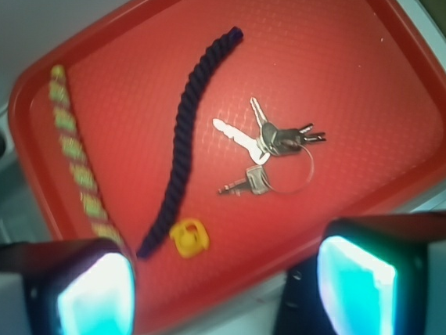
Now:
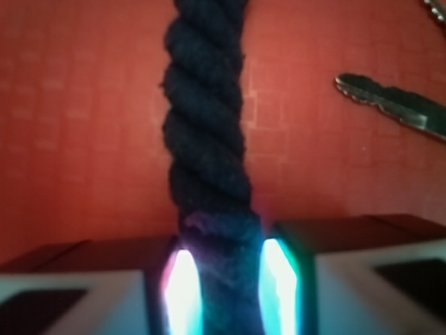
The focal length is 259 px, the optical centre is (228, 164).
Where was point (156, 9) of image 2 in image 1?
[177, 93]
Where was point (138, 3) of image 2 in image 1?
[173, 90]
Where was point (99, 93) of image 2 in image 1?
[158, 112]
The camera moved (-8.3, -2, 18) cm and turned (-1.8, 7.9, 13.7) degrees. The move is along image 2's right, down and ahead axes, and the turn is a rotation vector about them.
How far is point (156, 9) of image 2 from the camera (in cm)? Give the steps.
In image 1: (177, 93)
Lens distortion: too large to triangulate
Estimated depth ≈ 6.6 cm
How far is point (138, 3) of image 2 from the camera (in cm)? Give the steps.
In image 1: (173, 90)
Lens distortion: too large to triangulate
Estimated depth ≈ 6.6 cm
